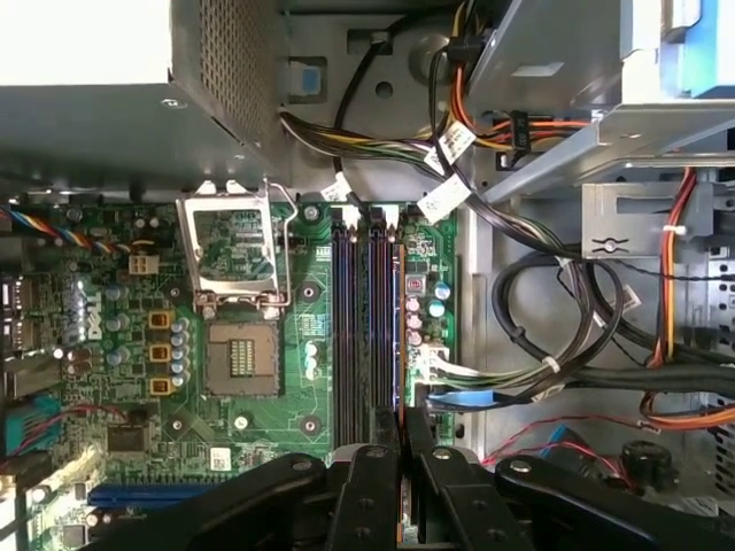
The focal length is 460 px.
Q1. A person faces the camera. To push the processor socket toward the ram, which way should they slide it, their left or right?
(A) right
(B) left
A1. B

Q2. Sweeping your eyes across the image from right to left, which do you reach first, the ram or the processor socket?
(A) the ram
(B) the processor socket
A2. A

